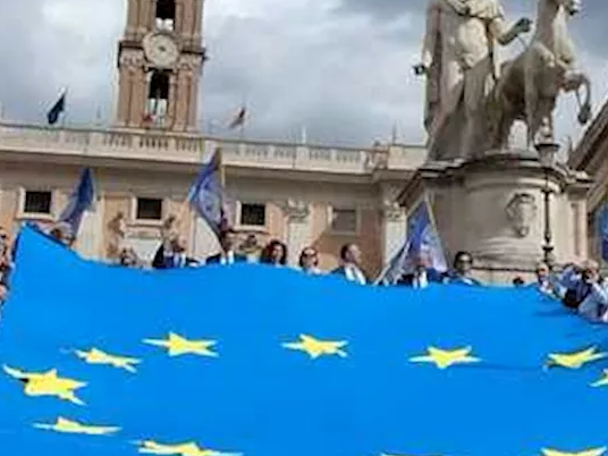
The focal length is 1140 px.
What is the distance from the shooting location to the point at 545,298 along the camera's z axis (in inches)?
488

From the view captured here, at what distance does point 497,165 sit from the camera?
15.6m

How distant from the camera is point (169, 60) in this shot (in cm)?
7345

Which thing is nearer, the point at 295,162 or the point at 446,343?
the point at 446,343

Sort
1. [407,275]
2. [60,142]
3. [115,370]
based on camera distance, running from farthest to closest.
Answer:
[60,142] > [407,275] > [115,370]

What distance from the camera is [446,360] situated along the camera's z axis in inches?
377

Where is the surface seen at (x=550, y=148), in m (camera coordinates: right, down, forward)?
(3.47, -1.12, 15.76)

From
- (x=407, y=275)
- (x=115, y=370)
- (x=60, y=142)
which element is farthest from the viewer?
(x=60, y=142)

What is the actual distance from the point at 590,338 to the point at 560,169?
5.51m

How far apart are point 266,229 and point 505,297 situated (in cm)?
4123

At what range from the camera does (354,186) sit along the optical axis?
2123 inches

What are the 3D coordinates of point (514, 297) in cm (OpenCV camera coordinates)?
(228, 76, 1224)

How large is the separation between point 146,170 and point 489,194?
38.5 metres

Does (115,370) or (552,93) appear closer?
(115,370)

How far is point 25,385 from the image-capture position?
821 centimetres

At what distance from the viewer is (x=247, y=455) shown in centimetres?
674

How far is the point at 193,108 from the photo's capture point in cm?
7324

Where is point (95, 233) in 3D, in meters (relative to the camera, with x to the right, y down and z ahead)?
(-9.21, 0.19, 52.68)

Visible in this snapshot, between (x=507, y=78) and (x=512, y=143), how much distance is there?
1.02 metres

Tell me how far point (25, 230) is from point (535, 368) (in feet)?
18.9

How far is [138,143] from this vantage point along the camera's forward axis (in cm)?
5377

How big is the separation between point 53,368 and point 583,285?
20.3 feet

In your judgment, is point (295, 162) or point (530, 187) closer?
point (530, 187)
